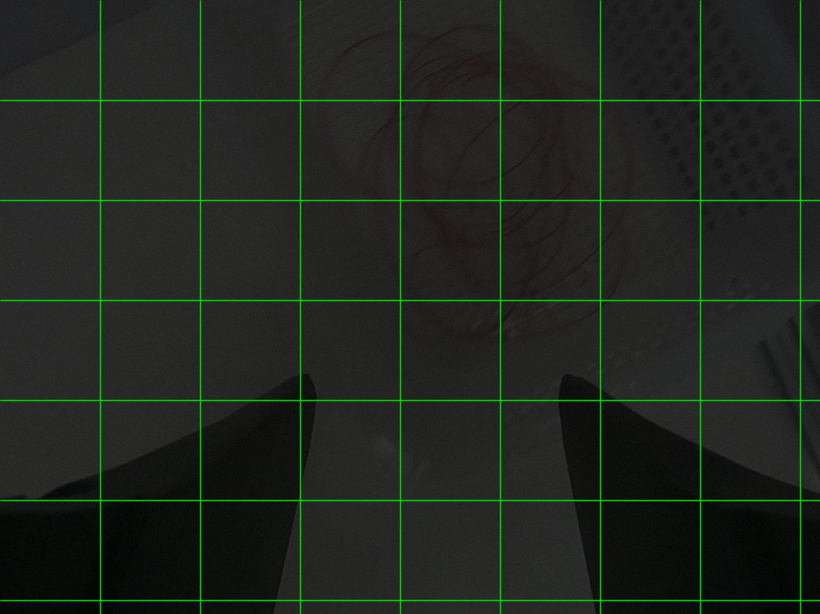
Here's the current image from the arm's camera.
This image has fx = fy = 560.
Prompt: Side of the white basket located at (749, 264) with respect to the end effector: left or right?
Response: right

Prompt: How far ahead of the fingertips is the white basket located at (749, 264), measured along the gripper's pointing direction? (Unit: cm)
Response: 14.6cm

